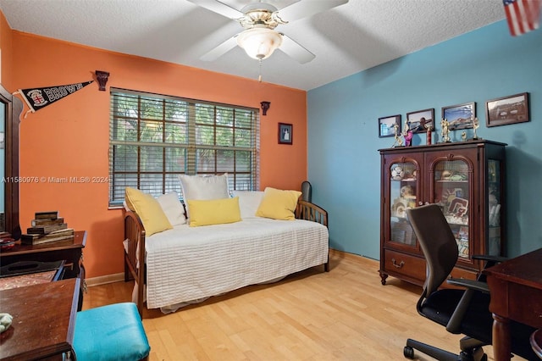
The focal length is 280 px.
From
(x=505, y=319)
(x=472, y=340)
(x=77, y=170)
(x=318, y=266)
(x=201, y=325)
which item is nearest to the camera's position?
(x=505, y=319)

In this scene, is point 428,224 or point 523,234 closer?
point 428,224

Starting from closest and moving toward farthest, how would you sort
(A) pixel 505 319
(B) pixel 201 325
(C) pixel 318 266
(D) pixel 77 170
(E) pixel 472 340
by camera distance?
(A) pixel 505 319 < (E) pixel 472 340 < (B) pixel 201 325 < (D) pixel 77 170 < (C) pixel 318 266

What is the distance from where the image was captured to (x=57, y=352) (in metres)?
0.61

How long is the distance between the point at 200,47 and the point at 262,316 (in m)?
2.58

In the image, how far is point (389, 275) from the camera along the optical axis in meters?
2.95

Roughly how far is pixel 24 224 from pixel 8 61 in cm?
142

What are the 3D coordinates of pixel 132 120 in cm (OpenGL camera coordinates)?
(-154, 66, -315)

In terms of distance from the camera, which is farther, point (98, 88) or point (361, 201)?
point (361, 201)

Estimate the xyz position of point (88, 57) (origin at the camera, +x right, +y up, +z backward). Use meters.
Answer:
(-1.83, 1.24, -2.85)

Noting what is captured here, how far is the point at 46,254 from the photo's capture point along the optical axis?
1624 mm

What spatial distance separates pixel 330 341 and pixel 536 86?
8.27 ft

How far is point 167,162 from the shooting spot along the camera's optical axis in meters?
3.36

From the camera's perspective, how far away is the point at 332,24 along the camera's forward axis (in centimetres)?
243

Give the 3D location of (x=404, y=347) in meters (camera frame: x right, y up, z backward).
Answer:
(0.86, -1.08, -1.83)

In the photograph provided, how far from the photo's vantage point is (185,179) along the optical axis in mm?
3197

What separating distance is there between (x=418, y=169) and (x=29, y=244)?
3.01 meters

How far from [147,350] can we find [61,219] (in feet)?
4.13

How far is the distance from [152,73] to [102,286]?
2.33m

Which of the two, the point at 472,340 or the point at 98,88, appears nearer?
the point at 472,340

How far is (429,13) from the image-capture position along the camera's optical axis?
228cm

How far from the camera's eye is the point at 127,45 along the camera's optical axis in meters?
2.82

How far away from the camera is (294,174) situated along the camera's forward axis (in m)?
4.32
